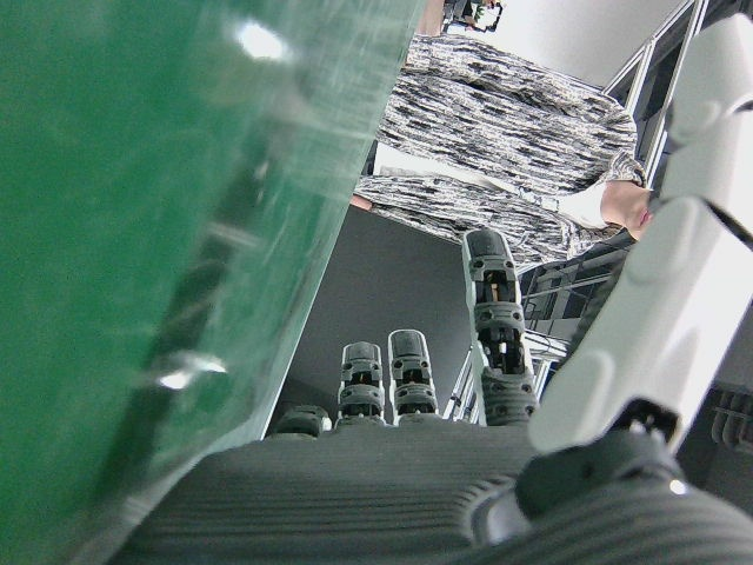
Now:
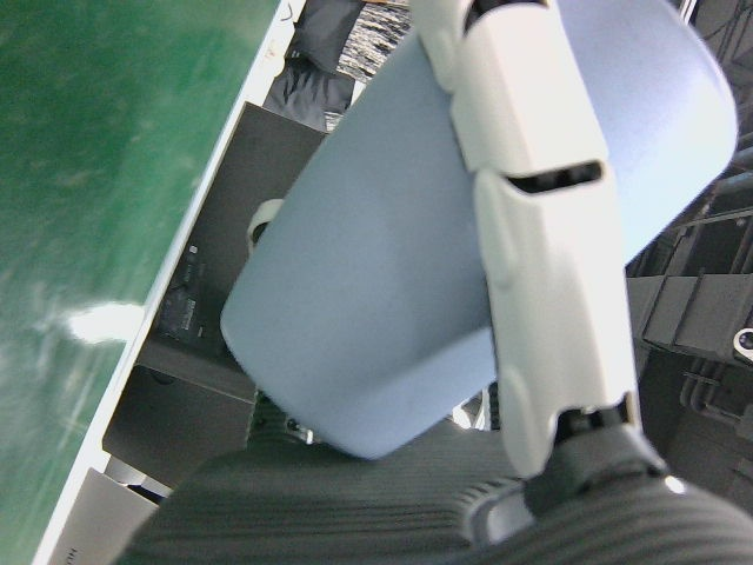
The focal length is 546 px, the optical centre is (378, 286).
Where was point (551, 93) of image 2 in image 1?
out of view
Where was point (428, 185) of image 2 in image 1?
out of view
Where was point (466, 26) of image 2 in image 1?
moved
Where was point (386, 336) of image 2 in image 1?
out of view
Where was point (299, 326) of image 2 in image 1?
out of view
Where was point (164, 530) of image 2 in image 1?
on the gripper
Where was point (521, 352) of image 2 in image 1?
moved
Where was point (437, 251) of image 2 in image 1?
out of view
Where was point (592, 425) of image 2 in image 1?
on the gripper
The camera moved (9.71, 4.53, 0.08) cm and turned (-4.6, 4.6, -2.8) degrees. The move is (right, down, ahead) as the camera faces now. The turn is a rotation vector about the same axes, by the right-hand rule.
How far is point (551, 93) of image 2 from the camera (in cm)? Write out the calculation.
Match in image 1: out of view, so can't triangulate
Depth by eye ~ 7.2 cm
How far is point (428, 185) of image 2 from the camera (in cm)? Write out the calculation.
Match in image 1: out of view, so can't triangulate
Depth by eye ~ 9.0 cm
